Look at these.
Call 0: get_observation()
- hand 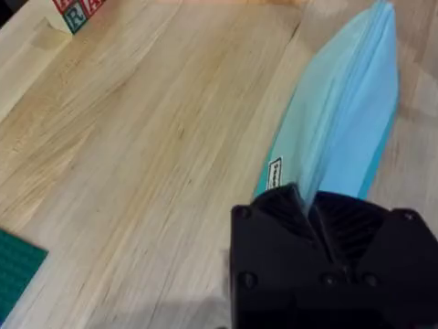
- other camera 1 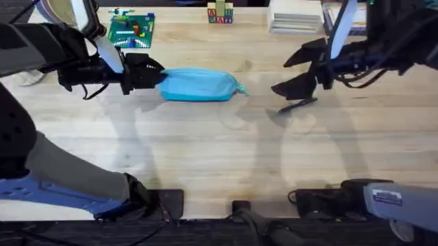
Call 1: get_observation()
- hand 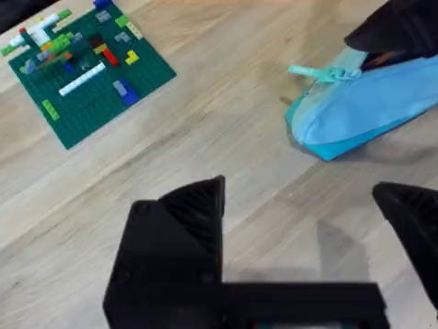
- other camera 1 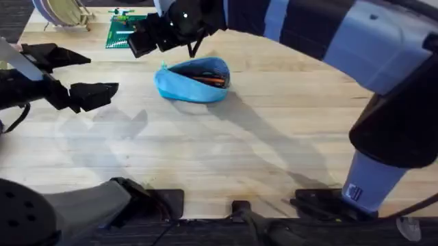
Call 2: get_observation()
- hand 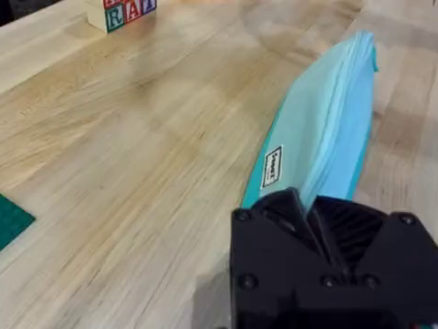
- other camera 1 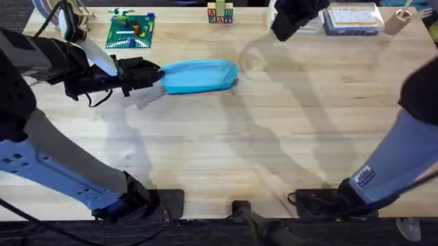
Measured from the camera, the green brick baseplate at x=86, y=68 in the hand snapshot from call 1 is 427 mm away.
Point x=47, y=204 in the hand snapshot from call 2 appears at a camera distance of 249 mm.
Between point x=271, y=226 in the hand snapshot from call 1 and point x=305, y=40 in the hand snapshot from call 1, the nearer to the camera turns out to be point x=271, y=226 in the hand snapshot from call 1.
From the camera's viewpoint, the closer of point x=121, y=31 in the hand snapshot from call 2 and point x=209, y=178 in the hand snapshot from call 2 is point x=209, y=178 in the hand snapshot from call 2.
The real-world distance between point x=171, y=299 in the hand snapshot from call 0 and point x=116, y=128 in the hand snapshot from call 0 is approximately 167 mm.
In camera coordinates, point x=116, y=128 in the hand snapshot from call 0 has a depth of 324 mm.
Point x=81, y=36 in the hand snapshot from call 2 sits 380 mm from the camera.
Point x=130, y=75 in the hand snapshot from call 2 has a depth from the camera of 351 mm.
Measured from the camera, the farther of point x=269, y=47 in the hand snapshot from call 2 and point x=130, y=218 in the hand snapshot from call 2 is point x=269, y=47 in the hand snapshot from call 2.
